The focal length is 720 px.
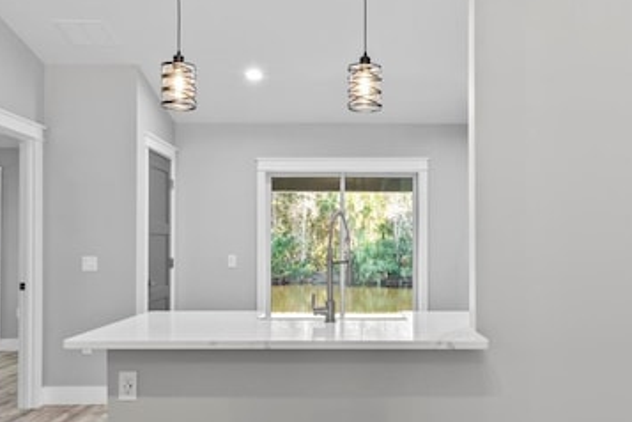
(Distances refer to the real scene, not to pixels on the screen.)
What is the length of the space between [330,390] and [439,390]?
41 centimetres

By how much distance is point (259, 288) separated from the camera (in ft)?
21.7

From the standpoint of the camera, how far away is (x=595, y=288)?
262 centimetres

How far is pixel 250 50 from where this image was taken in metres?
5.24

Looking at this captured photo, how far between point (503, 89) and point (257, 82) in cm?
339

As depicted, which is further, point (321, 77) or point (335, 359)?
point (321, 77)

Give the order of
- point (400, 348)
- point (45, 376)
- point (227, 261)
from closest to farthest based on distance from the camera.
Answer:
point (400, 348) < point (45, 376) < point (227, 261)

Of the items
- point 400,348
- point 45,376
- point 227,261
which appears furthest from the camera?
point 227,261

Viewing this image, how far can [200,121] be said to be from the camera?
6594mm

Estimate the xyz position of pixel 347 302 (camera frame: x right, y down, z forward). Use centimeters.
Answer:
(31, 87, 681)

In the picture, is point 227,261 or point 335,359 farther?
point 227,261

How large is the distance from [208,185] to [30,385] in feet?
7.73

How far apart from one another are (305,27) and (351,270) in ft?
8.85

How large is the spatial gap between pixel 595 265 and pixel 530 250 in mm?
249

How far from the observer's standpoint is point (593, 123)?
104 inches

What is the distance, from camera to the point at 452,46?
5134 mm

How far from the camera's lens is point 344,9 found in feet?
15.2

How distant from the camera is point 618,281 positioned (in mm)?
2621

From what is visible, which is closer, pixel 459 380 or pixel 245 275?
pixel 459 380

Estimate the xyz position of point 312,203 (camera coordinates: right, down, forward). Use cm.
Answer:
(-3, -7, 675)

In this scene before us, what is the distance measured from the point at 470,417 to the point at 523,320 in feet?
1.34

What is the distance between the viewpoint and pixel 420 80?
570cm

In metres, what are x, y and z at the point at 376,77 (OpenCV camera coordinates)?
(0.22, -0.48, 2.63)
